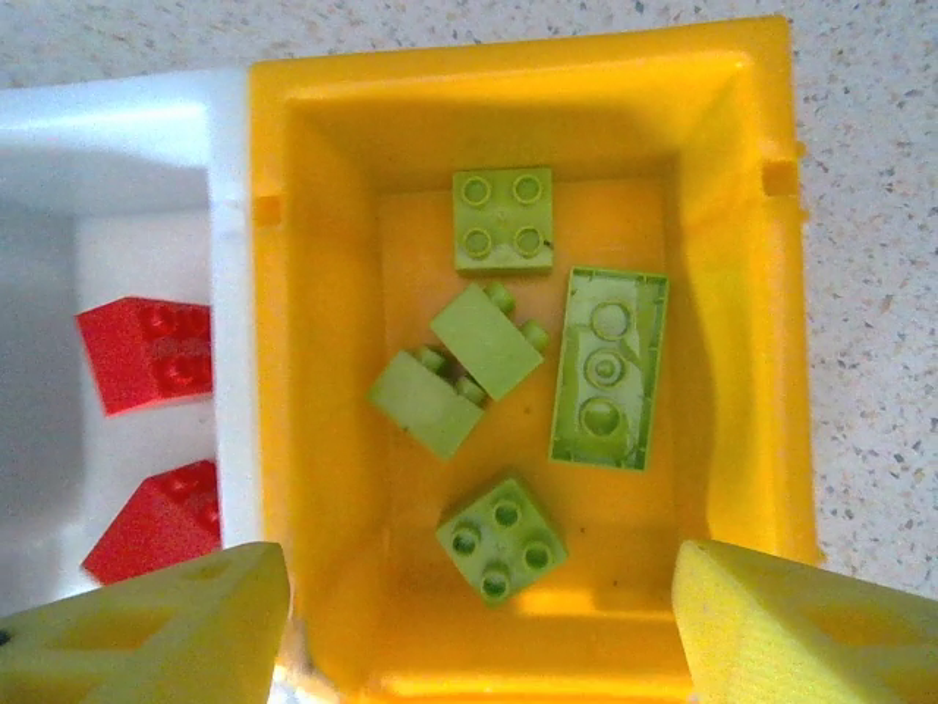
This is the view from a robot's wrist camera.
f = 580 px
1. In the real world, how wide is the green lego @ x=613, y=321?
about 1.2 inches
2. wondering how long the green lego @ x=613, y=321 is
about 2.5 inches
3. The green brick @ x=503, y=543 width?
about 1.3 inches
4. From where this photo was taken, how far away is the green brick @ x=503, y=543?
about 7.1 inches
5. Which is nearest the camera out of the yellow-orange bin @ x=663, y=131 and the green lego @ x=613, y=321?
the yellow-orange bin
